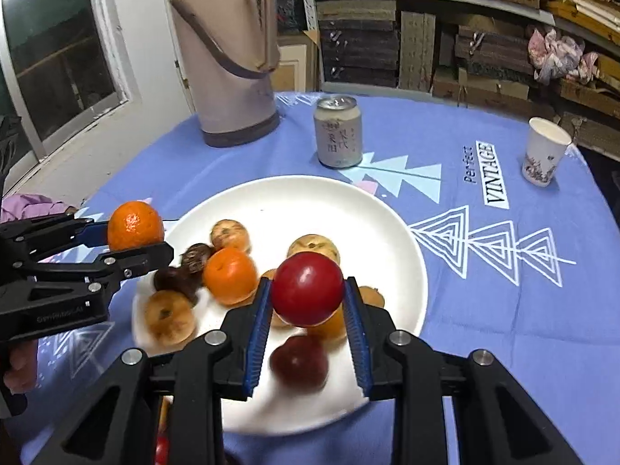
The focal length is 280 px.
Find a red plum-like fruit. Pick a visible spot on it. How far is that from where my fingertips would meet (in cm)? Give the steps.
Where the fingertips would meet: at (308, 293), depth ≈ 12.9 cm
Red plum-like fruit: at (308, 288), depth ≈ 10.9 cm
Ahead = object depth − fingertip depth = 10.9 − 12.9 = -2.0 cm
Right of the fingertips ≈ 0.0 cm
Down from the fingertips ≈ -0.8 cm
Distance = √(ahead² + right² + down²) = √((-2.0)² + 0.0² + (-0.8)²) = 2.2 cm
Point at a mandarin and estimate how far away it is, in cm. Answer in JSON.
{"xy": [135, 225], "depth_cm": 15.7}
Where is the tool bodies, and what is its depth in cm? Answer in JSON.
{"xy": [190, 402], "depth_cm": 4.9}
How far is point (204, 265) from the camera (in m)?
0.244
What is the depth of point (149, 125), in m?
1.259
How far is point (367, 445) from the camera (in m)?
0.141
